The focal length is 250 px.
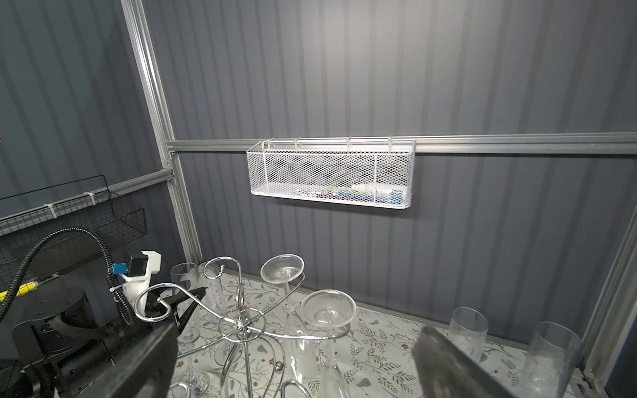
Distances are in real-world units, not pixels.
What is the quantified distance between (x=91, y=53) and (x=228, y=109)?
39.2cm

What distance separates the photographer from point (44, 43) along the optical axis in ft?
1.771

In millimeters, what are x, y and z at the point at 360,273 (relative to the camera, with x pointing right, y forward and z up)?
(124, 759, -213)

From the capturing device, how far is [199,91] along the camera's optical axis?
75.0cm

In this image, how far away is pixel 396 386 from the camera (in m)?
0.542

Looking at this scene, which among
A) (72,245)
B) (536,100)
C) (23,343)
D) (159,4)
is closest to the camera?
(23,343)

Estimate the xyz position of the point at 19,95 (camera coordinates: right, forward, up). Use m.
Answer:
(-0.695, 0.505, 0.226)

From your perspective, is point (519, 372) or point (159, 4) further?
point (159, 4)

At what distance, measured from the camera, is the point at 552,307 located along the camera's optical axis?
1.988 feet

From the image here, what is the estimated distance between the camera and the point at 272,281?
367 millimetres

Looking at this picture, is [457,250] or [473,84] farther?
[457,250]

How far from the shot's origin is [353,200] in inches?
21.40

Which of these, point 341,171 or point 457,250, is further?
point 457,250

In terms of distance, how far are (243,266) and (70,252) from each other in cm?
52.5

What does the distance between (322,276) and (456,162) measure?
1.623ft

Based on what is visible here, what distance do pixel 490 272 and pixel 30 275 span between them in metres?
1.033

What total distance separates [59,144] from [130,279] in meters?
0.517

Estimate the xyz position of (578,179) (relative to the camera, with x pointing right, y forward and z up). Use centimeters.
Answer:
(48.9, 51.3, 3.4)

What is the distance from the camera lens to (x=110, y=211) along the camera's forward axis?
688mm

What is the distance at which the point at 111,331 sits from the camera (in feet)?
1.074

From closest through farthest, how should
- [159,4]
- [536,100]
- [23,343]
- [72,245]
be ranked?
[23,343]
[536,100]
[72,245]
[159,4]

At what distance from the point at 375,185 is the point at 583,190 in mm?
387

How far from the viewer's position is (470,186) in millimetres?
579
